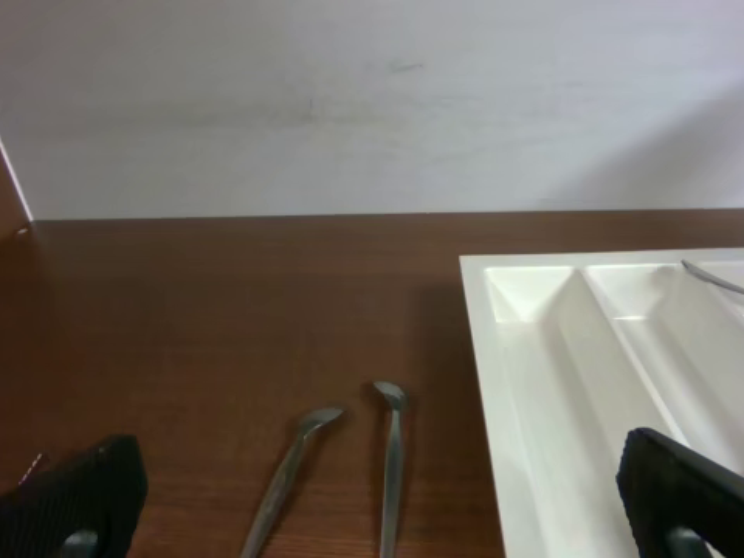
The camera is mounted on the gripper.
end effector to the spoon seen at (320, 417) axial:
190mm
L/R of the spoon seen at (320, 417) w.r.t. gripper:
left
